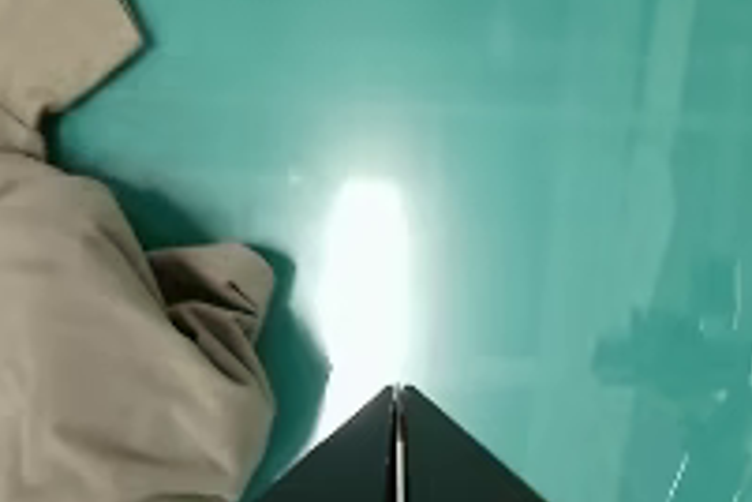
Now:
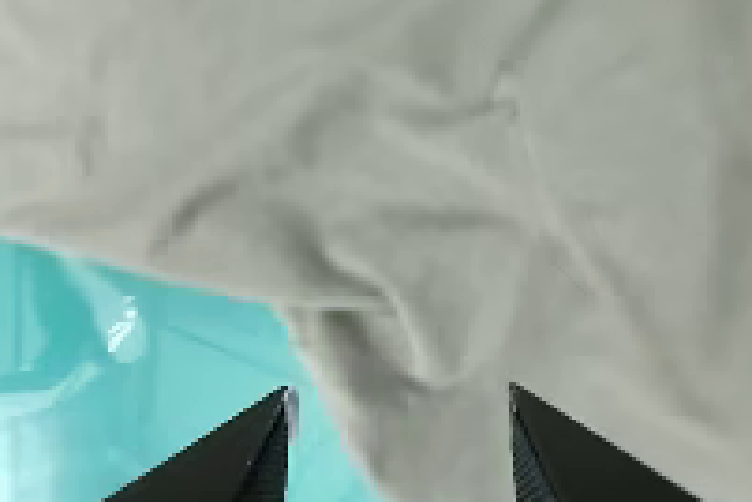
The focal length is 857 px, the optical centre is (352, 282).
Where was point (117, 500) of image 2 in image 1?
on the gripper
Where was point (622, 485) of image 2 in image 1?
on the gripper
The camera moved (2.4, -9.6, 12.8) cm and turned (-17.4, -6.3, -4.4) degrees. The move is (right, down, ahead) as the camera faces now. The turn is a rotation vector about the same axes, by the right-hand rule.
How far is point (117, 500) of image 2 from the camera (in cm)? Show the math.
In image 1: it moves with the camera, so can't triangulate
Depth by eye ≈ 11.6 cm
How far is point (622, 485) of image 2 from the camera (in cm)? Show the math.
In image 1: it moves with the camera, so can't triangulate
Depth by eye ≈ 12.3 cm
